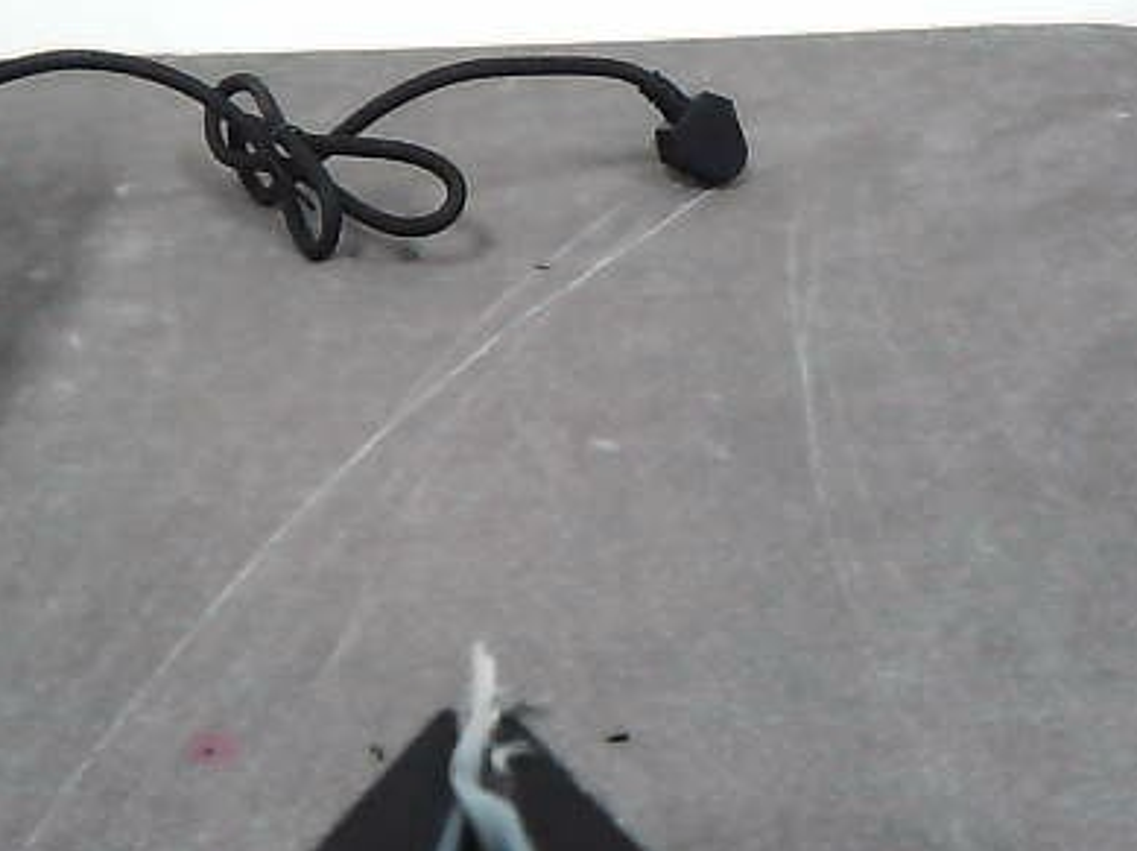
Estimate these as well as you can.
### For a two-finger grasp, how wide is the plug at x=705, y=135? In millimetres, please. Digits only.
32

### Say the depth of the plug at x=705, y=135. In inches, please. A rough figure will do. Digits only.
21

